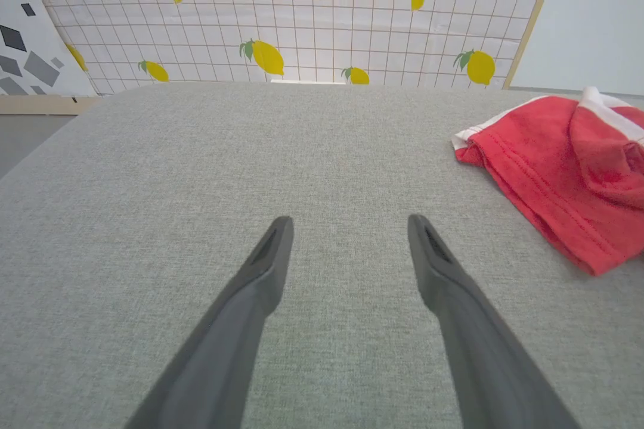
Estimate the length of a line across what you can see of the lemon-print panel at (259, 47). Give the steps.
Real size ≈ 126.8 cm
Endpoints: (73, 47), (523, 47)
Size in the image = 523 - 73 = 450 px
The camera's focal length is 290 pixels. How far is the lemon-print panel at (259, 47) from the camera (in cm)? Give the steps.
Depth = focal length * real size / size in the image = 290 * 126.8 / 450 = 81.7 cm
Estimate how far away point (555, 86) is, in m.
1.002
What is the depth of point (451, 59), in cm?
79.1
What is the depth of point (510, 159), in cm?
20.4
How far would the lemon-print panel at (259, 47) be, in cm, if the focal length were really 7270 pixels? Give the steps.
Depth = focal length * real size / size in the image = 7270 * 126.8 / 450 = 2048.5 cm
